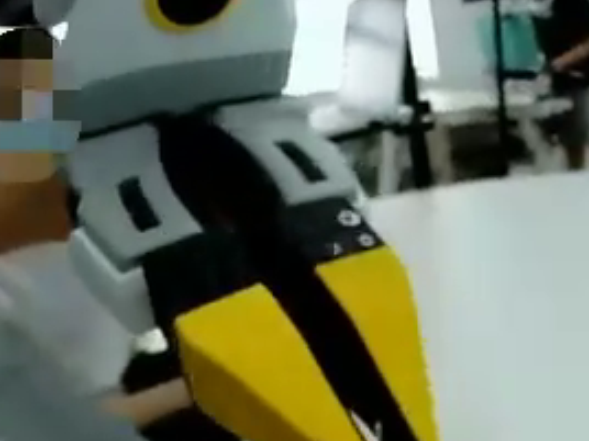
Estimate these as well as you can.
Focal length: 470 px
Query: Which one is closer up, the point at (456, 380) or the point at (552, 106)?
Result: the point at (456, 380)
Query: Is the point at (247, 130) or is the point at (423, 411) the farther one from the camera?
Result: the point at (247, 130)
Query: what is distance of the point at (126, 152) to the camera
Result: 4.8 in
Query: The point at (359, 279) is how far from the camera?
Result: 3.9 in
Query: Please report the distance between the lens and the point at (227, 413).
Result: 3.3 in
